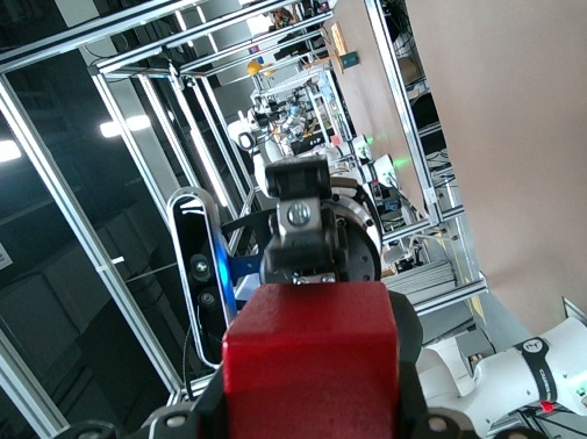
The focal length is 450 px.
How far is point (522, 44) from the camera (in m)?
0.76
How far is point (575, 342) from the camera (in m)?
0.88
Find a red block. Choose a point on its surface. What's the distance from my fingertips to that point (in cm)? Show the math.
Where the fingertips would meet: at (322, 382), depth ≈ 16.4 cm
Red block: at (308, 350), depth ≈ 12.2 cm
Ahead = object depth - fingertip depth = 12.2 - 16.4 = -4.2 cm
Right of the fingertips ≈ -0.1 cm
Down from the fingertips ≈ -2.4 cm
Distance = √(ahead² + right² + down²) = √((-4.2)² + (-0.1)² + (-2.4)²) = 4.8 cm
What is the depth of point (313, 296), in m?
0.15
